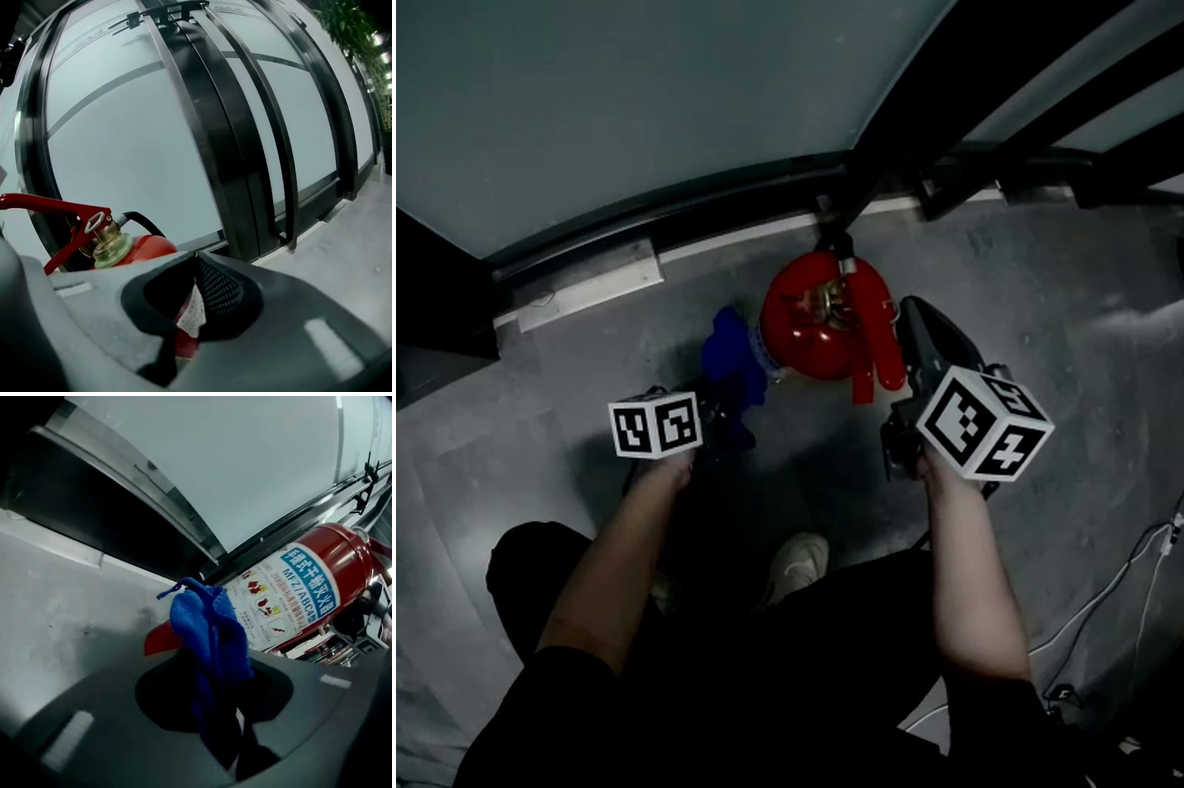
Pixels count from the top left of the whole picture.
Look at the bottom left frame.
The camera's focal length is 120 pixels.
- camera depth of the fire extinguisher at pixel 312,588: 9 cm
- less depth (the surface at 163,500 vs the surface at 143,565): the surface at 163,500
- the surface at 151,580 z-depth: 35 cm
- camera distance difference the surface at 282,567 vs the surface at 306,603: 2 cm
- depth to the surface at 296,554: 11 cm
- line length the fire extinguisher at pixel 312,588 to the surface at 282,567: 4 cm
- depth at the surface at 128,602: 25 cm
